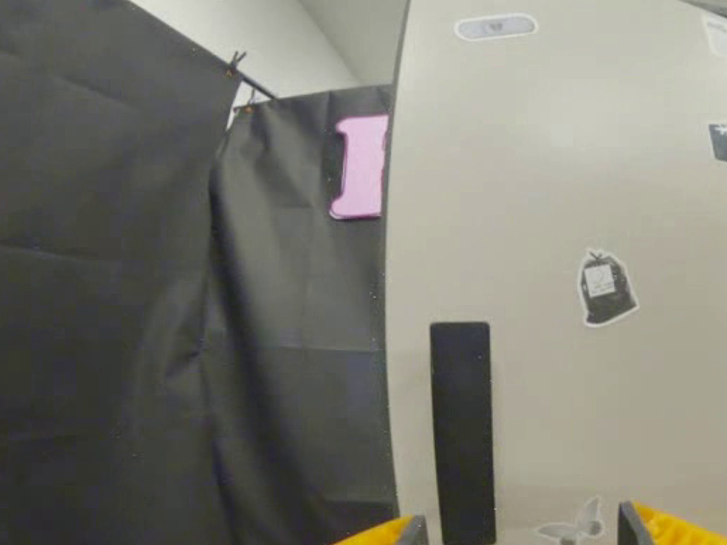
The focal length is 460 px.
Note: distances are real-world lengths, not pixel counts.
[INFO] Euclidean the spot at (352,95)–the spot at (181,362): 98 cm
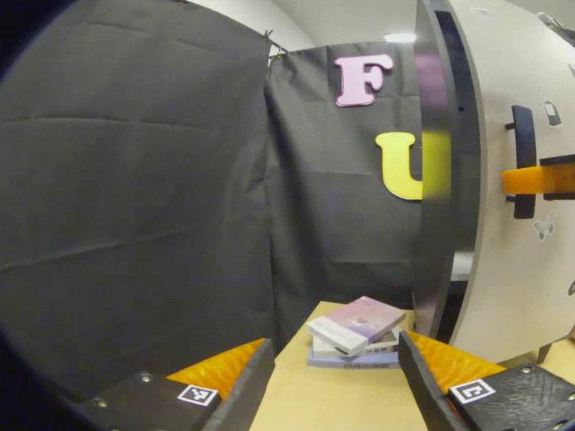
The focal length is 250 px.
[INFO] Euclidean the spot at (362,267)–the spot at (285,320): 53 cm
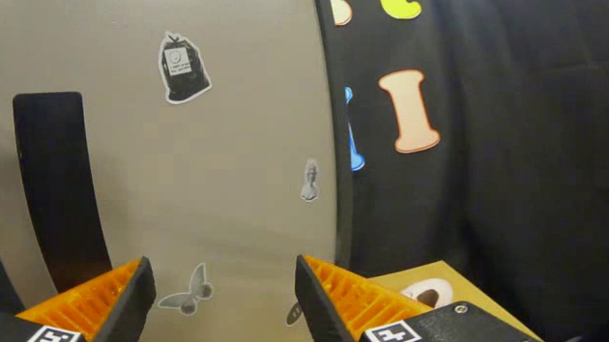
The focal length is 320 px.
[INFO] Euclidean the spot at (382,22)–the spot at (406,255): 90 cm
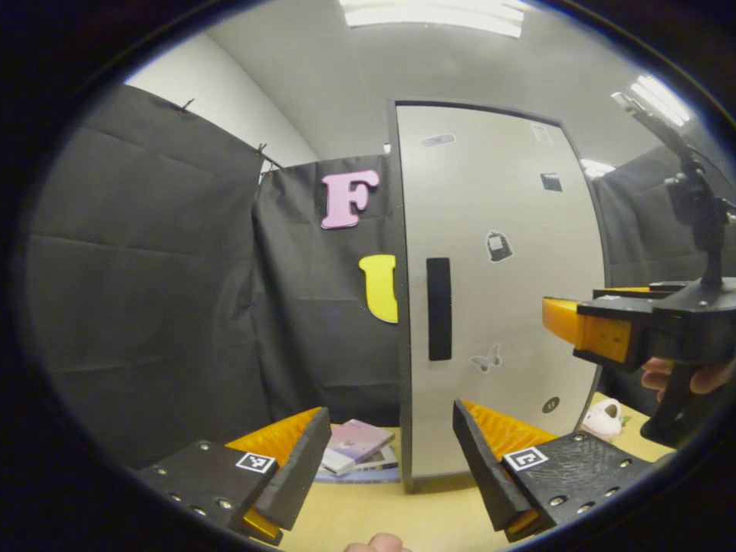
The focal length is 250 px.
[INFO] Euclidean the spot at (311,297)–the spot at (372,96): 219 cm
